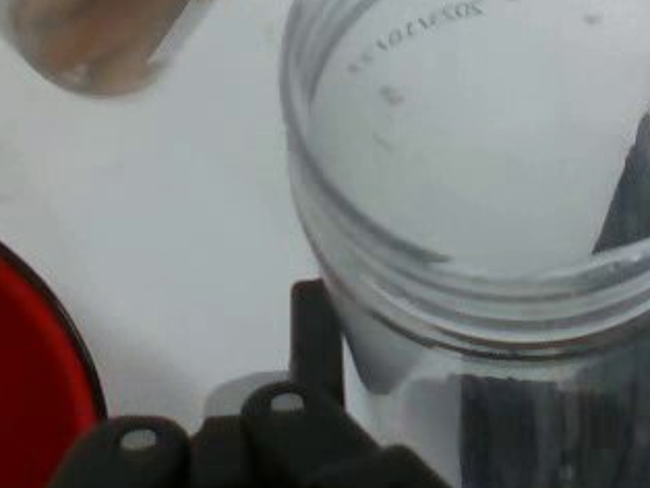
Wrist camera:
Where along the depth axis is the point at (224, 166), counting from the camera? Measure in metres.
Approximately 0.471 metres
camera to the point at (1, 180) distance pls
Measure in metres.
Approximately 0.431 metres
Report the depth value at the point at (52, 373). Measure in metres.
Approximately 0.358 metres
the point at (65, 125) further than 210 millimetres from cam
Yes
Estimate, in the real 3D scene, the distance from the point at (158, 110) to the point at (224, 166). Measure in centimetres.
Approximately 3.2 centimetres
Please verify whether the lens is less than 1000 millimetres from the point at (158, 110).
Yes
